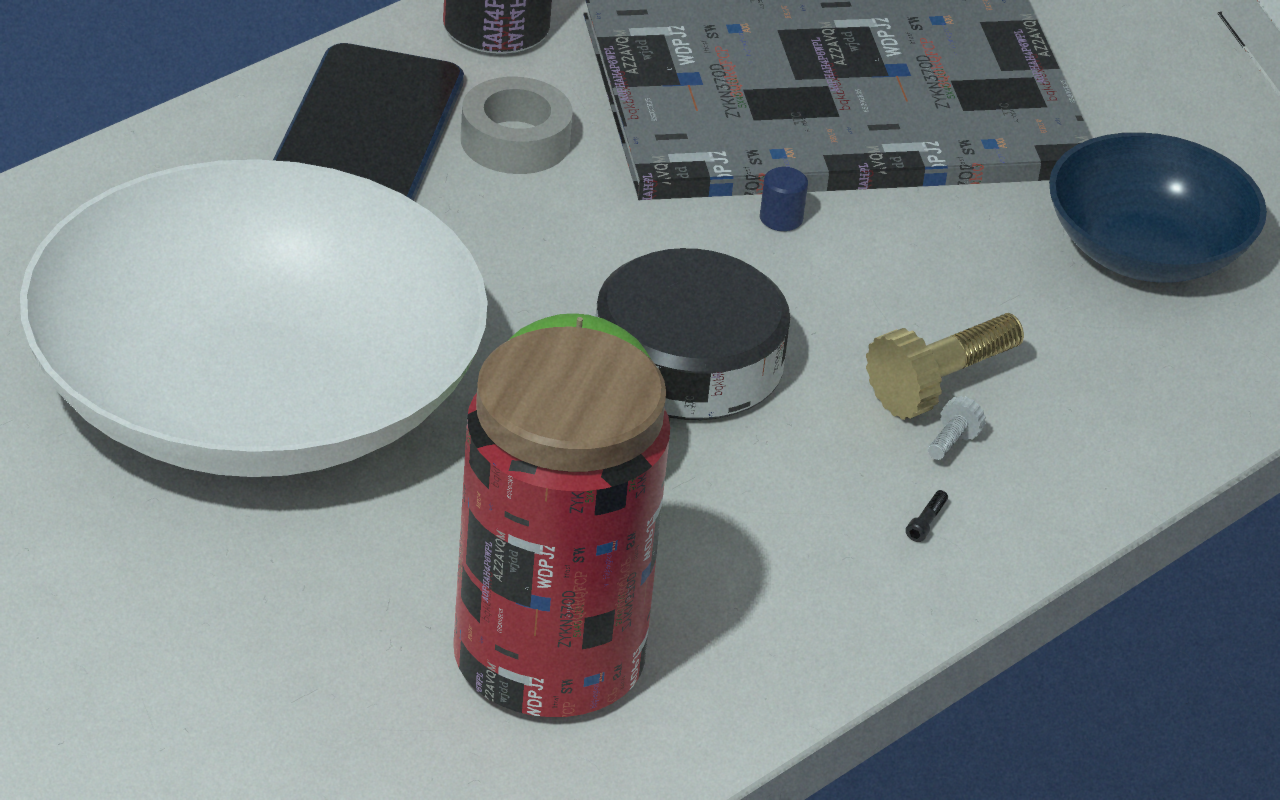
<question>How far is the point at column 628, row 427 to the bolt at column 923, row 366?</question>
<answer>around 0.8 ft</answer>
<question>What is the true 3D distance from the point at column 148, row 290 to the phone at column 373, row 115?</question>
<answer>around 0.6 ft</answer>
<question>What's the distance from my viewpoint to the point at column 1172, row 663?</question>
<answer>around 8.5 ft</answer>
